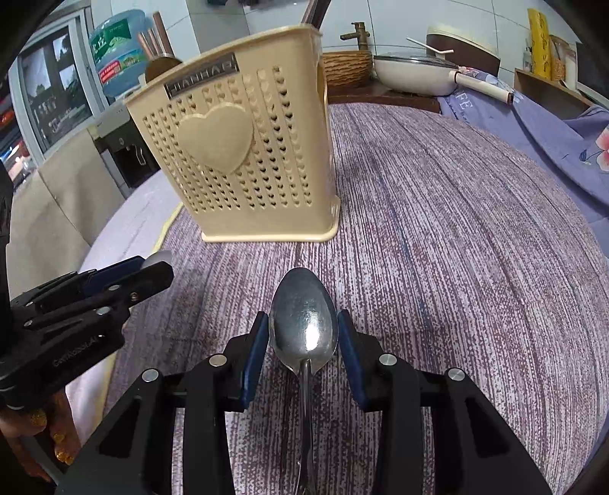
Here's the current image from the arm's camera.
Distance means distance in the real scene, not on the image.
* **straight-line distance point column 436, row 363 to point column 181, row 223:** 280 mm
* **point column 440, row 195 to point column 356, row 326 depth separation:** 65 mm
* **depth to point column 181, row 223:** 248 mm
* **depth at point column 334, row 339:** 113 mm
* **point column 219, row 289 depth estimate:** 175 mm
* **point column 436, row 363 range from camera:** 109 mm
